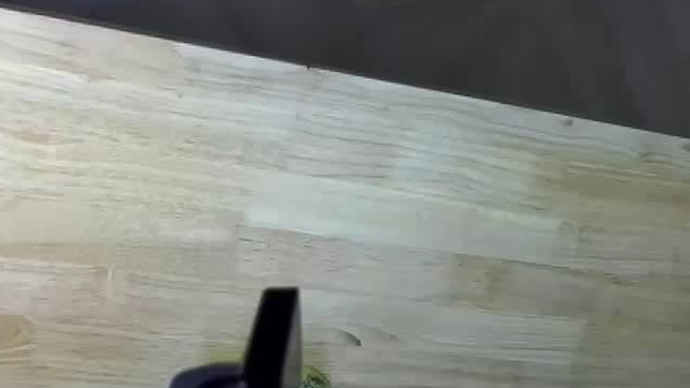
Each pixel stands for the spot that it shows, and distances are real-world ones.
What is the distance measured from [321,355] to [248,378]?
1.969 ft

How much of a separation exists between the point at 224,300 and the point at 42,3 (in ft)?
2.643

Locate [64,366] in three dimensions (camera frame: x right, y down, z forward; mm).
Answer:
(-236, 145, 665)

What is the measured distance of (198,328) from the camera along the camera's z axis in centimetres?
67.6

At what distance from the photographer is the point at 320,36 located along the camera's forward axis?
1.349 meters

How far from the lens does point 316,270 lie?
0.678 meters

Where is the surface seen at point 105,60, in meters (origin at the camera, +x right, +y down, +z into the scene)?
(-0.176, -0.098, 0.589)

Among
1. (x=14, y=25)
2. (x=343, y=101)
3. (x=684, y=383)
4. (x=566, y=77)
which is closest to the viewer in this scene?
(x=14, y=25)

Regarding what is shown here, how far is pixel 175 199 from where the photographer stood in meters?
0.634

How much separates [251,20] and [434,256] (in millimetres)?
754

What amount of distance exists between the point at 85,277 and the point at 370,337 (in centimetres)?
25.1

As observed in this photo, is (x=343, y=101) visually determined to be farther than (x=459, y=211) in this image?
No

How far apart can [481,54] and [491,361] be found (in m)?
0.780

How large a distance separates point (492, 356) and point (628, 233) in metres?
0.172

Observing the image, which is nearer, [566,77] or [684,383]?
[684,383]

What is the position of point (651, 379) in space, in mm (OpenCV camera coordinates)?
(315, 191, 791)

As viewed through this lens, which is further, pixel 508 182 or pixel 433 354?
pixel 433 354

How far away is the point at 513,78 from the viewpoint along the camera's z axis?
4.676ft

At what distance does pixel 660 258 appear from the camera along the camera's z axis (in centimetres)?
74.1

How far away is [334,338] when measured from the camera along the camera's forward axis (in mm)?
705

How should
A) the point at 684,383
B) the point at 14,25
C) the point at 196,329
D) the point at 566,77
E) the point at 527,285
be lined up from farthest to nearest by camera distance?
1. the point at 566,77
2. the point at 684,383
3. the point at 527,285
4. the point at 196,329
5. the point at 14,25

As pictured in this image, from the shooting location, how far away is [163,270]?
2.139ft

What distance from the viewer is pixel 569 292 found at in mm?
735
